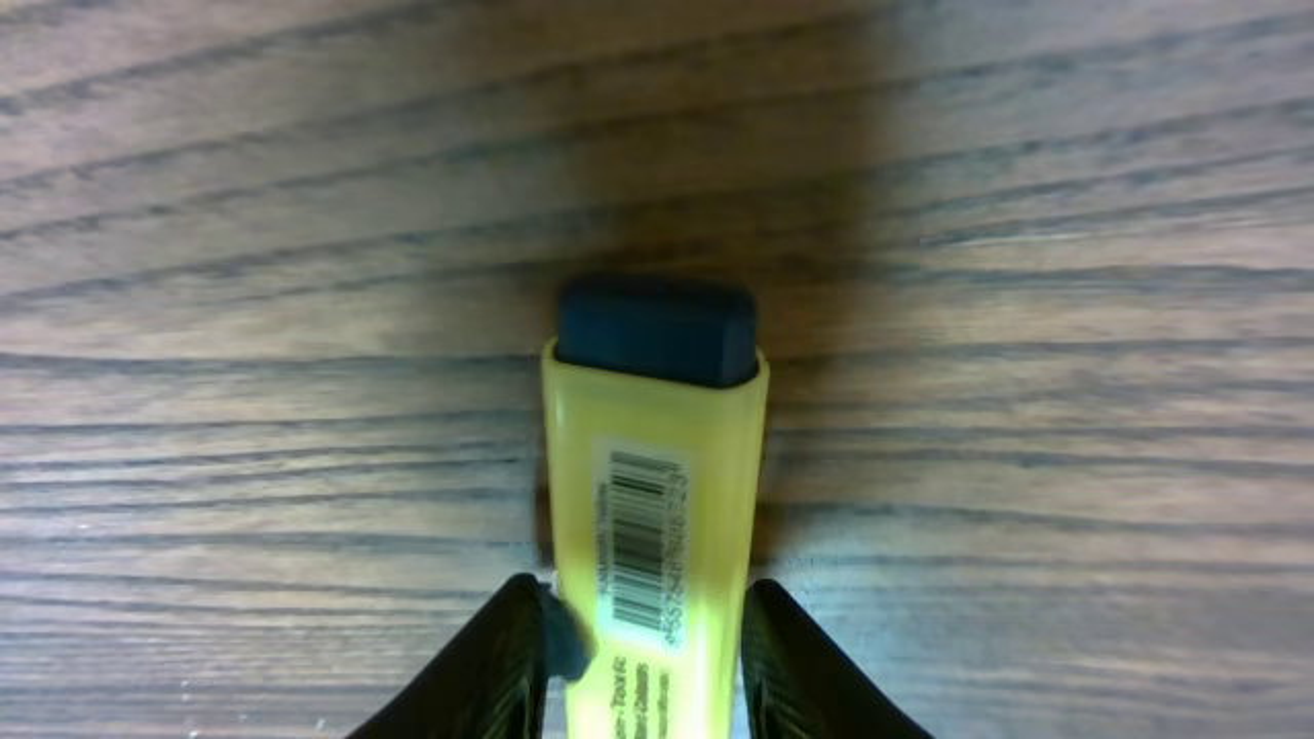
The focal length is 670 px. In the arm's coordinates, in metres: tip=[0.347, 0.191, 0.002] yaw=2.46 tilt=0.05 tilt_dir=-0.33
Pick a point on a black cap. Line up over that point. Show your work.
Black cap: at (653, 327)
Where the gripper would land: (650, 611)
Gap right in the image ≈ 0.001 m
Gap up in the image ≈ 0.045 m
Image right, in the arm's axes = (cos(yaw), sin(yaw)) = (cos(2.46), sin(2.46)) = (-0.777, 0.630)
Image up, in the arm's axes = (-sin(yaw), cos(yaw)) = (-0.630, -0.777)
Move = gap right × image right + gap up × image up = 0.001 × (-0.777, 0.630) + 0.045 × (-0.630, -0.777) = (-0.029, -0.034) m
New position = tip + move = (0.347, 0.191) + (-0.029, -0.034) = (0.318, 0.157) m
Distance to move = √((-0.029)² + (-0.034)²) = 0.045 m
Lined up before moving (within 0.02 m)? 0.045 ≥ 0.02, so no
